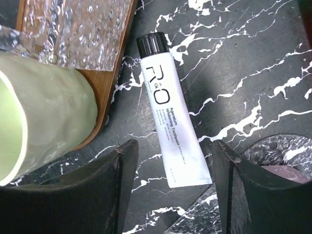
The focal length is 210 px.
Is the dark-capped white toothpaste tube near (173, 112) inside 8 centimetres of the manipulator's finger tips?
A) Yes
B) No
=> A
